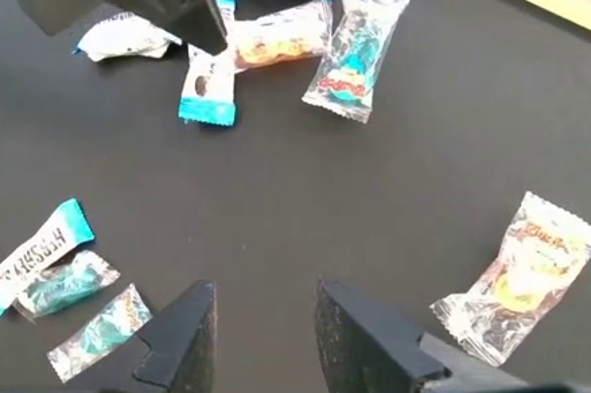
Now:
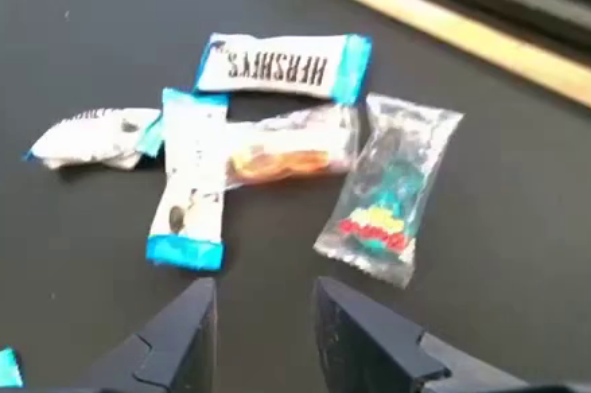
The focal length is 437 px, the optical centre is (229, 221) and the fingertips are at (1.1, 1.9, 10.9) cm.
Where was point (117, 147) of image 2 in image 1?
[149, 40]
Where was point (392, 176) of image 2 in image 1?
[357, 45]
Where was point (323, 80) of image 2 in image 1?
out of view
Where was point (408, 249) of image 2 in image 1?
[368, 96]
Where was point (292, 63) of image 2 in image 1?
out of view
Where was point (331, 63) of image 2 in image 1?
out of view
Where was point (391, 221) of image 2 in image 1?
[356, 77]
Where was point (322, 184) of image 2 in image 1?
[307, 61]
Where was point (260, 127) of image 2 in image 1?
[259, 23]
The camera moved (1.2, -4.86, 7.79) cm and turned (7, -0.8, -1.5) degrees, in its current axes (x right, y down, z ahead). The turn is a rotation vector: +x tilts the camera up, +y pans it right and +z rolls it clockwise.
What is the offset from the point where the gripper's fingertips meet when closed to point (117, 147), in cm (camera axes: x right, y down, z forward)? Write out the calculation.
Same point in image 1: (149, 40)
Lens distortion: small
Corrected for the turn = (149, 40) rotated by (-7, 0.8, 1.5) degrees = (162, 98)
Disparity in y = 98 - 147 = -49 px
Pixels from centre = 98 - 221 = -123 px
Depth = (focal length * move down - pixels from centre * move ahead) / disparity = (437 * (-4.86) - (-123) * 7.79) / (-49) = (-2123.82 - (-958.17)) / (-49) = -1165.65 / (-49) = 23.8 cm
Right of the camera = (x - centre x) * depth / focal length = (117 - 229) * 23.8 / 437 = -6.1 cm
Down from the camera = (y - centre y) * depth / focal length = (147 - 221) * 23.8 / 437 = -4.0 cm
From the fingertips = (right, down, depth) - fingertips = (-6.1, -4.0, 23.8) - (1.1, 1.9, 10.9) = (-7.2, -5.9, 12.9) cm
If I closed now, would that point be between the fingertips? no
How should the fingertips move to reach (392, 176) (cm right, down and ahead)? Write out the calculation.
Same point in image 1: (357, 45)
Lens distortion: small
Corrected for the turn = (357, 45) rotated by (-7, 0.8, 1.5) degrees = (362, 107)
Disparity in y = 107 - 176 = -69 px
Pixels from centre = 107 - 221 = -114 px
Depth = (focal length * move down - pixels from centre * move ahead) / disparity = (437 * (-4.86) - (-114) * 7.79) / (-69) = (-2123.82 - (-888.06)) / (-69) = -1235.76 / (-69) = 17.9 cm
Right of the camera = (x - centre x) * depth / focal length = (392 - 229) * 17.9 / 437 = 6.7 cm
Down from the camera = (y - centre y) * depth / focal length = (176 - 221) * 17.9 / 437 = -1.8 cm
From the fingertips = (right, down, depth) - fingertips = (6.7, -1.8, 17.9) - (1.1, 1.9, 10.9) = (5.6, -3.7, 7.0) cm
If I closed now, would that point be between the fingertips? no
